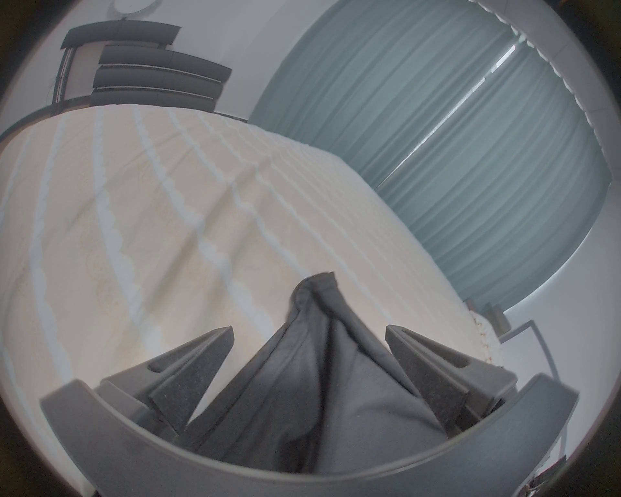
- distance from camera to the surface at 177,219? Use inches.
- 5.2 inches
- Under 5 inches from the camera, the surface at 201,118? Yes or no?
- No
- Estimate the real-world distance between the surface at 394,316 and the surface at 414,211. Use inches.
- 47.4 inches
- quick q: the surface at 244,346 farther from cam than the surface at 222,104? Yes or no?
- No
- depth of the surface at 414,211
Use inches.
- 45.9 inches
